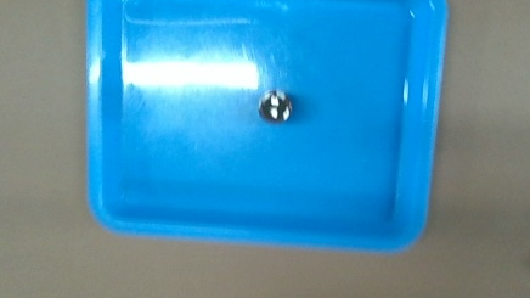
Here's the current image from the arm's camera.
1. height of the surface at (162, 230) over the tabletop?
It's 2.4 centimetres up.
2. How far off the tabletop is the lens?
It's 47.9 centimetres up.
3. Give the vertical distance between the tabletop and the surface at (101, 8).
Its height is 2.3 centimetres.
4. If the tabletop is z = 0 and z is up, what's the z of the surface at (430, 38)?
Its height is 2.3 centimetres.
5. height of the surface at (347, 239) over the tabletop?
Its height is 2.5 centimetres.
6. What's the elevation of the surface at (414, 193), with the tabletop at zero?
It's 2.5 centimetres up.
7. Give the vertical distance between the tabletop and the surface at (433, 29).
Its height is 2.4 centimetres.
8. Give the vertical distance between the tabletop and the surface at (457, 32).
It's 0.0 centimetres up.
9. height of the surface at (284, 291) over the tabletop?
Its height is 0.0 centimetres.
